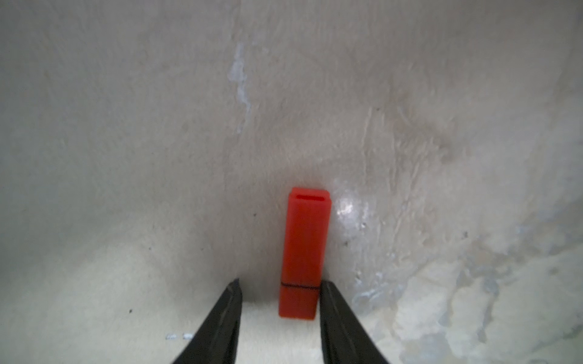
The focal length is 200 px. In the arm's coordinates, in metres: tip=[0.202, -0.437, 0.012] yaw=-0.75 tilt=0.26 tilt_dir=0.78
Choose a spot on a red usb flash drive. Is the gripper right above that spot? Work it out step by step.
Red usb flash drive: at (304, 252)
Going straight down, the gripper lands at: (283, 292)
Gap right in the image ≈ 0.008 m
Gap up in the image ≈ 0.025 m
Image right, in the arm's axes = (cos(yaw), sin(yaw)) = (cos(-0.75), sin(-0.75)) = (0.732, -0.682)
Image up, in the arm's axes = (-sin(yaw), cos(yaw)) = (0.682, 0.732)
Move = gap right × image right + gap up × image up = 0.008 × (0.732, -0.682) + 0.025 × (0.682, 0.732) = (0.023, 0.013) m
New position = tip + move = (0.202, -0.437) + (0.023, 0.013) = (0.225, -0.424) m
Length of the move = √(0.023² + 0.013²) = 0.026 m
Lined up (within 0.02 m)? 0.026 ≥ 0.02, so no
